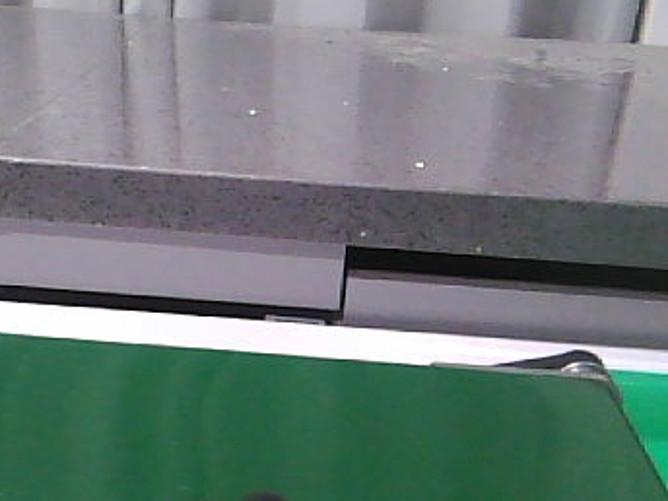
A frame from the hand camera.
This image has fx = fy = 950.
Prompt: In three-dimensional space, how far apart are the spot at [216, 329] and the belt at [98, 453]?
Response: Approximately 25.5 centimetres.

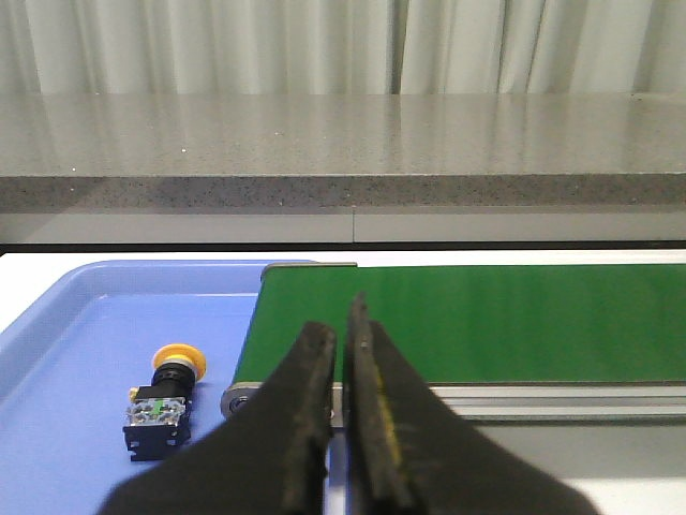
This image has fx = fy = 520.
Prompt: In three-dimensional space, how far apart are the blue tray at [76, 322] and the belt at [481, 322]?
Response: Approximately 36.4 centimetres.

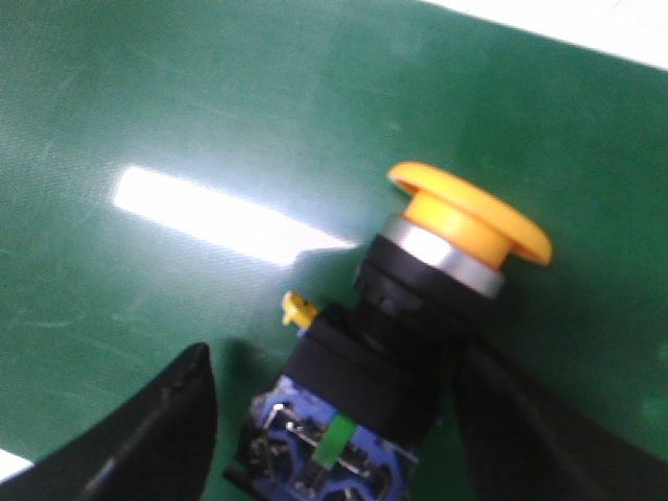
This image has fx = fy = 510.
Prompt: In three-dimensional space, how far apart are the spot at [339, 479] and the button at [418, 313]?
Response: Approximately 3.7 centimetres.

